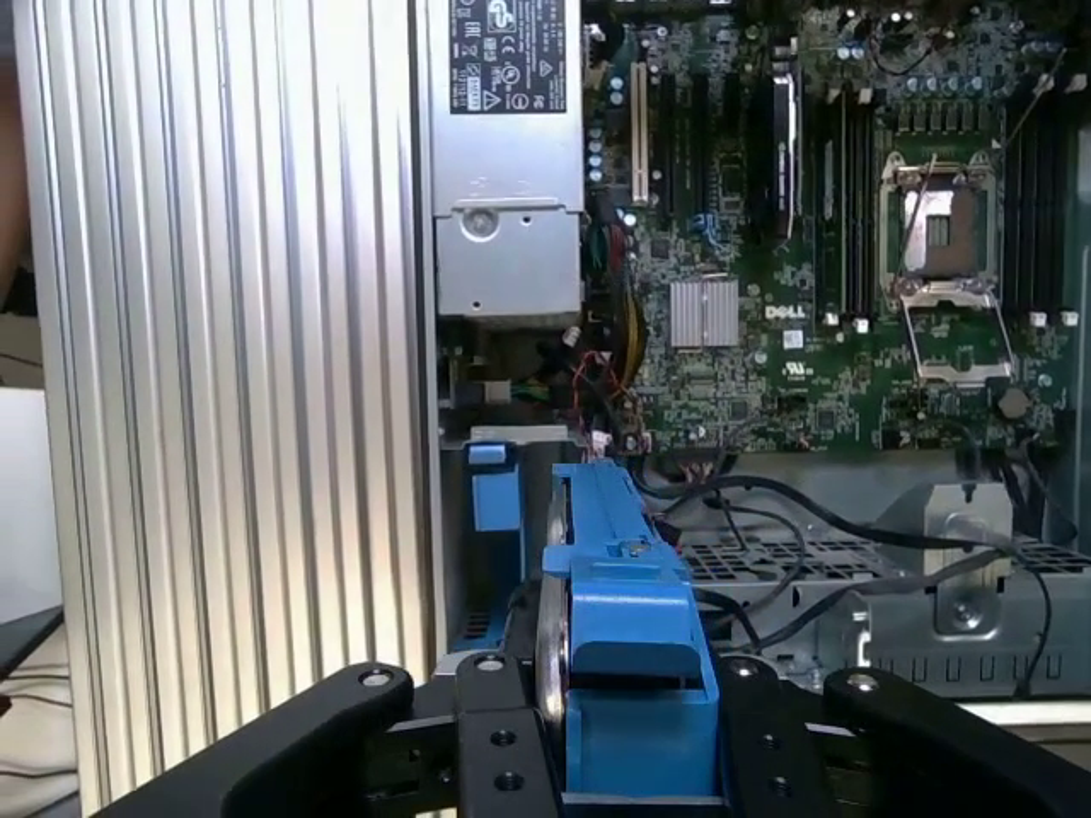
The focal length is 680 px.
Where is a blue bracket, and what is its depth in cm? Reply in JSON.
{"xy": [641, 716], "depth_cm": 9.9}
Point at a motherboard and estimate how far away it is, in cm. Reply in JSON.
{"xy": [836, 186], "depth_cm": 43.9}
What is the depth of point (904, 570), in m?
0.39
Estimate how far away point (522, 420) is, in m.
0.36
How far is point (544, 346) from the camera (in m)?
0.41
